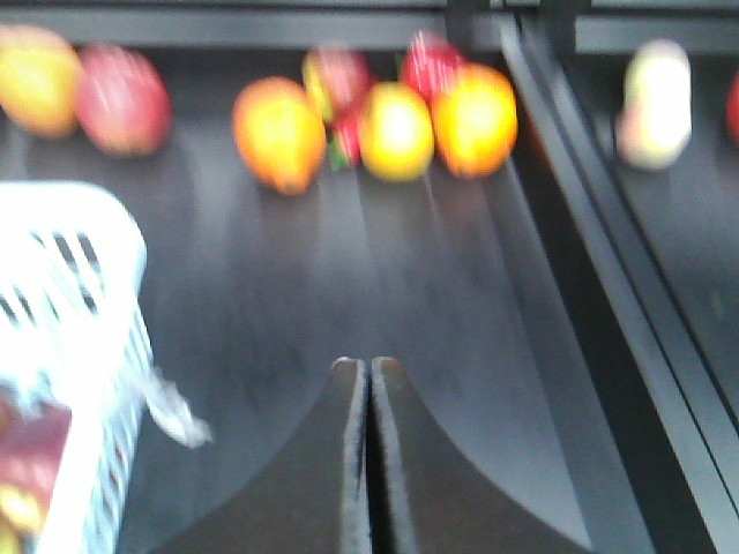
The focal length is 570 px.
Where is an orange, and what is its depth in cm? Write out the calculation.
Location: (278, 126)
Edges: (242, 159), (318, 112)
Size in pixels = √((318 - 242)² + (159 - 112)²) = 89 px
Physical size ≈ 9.3 cm
Distance = focal length × physical size / size in pixels = 570 × 9.3 / 89 = 59.6 cm
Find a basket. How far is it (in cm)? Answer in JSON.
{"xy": [73, 251], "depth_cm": 40.6}
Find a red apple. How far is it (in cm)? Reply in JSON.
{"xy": [124, 109], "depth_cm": 59.3}
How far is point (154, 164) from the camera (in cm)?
64.5
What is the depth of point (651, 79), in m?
0.692
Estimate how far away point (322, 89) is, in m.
0.656
